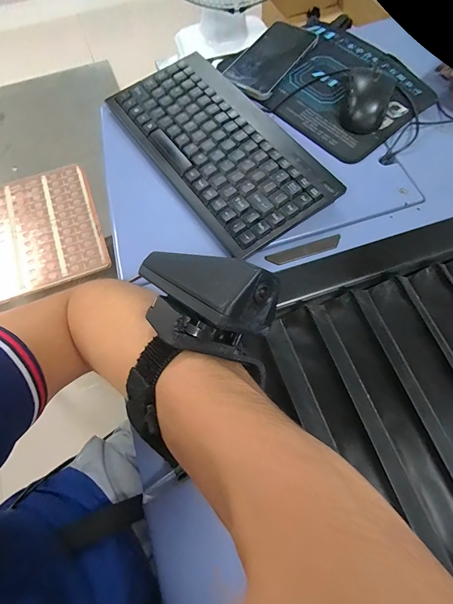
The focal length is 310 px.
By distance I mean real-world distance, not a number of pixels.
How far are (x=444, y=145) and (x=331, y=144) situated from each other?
14.5 cm

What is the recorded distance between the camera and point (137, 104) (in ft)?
1.291

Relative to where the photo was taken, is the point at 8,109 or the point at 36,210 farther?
the point at 8,109

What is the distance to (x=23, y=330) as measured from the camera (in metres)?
0.189

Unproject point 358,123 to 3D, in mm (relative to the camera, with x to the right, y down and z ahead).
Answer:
(168, -227, 394)

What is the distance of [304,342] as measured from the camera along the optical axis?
31.3 cm

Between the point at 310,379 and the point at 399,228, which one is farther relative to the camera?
the point at 399,228

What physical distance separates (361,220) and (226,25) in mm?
799

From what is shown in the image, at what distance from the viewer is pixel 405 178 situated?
0.374m

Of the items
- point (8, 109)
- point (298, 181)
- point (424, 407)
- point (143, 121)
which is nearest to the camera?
point (424, 407)

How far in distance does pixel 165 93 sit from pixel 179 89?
18mm

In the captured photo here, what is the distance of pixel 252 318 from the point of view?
0.409 feet

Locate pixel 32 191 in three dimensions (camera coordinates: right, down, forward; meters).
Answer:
(-0.447, -0.256, 0.714)

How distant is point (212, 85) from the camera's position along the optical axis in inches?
15.61

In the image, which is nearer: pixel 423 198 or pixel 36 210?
pixel 423 198

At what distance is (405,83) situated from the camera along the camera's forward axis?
43.2 centimetres

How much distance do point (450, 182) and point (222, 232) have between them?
0.285 m

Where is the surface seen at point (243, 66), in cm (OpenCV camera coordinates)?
(2.3, -33.0, 43.5)

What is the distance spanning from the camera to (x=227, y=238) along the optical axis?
1.054 ft

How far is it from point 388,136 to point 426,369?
29.2cm

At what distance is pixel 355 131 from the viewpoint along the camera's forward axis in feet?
1.305

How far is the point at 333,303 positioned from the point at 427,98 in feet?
1.133

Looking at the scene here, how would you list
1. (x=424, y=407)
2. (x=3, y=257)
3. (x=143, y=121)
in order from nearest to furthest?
1. (x=424, y=407)
2. (x=143, y=121)
3. (x=3, y=257)
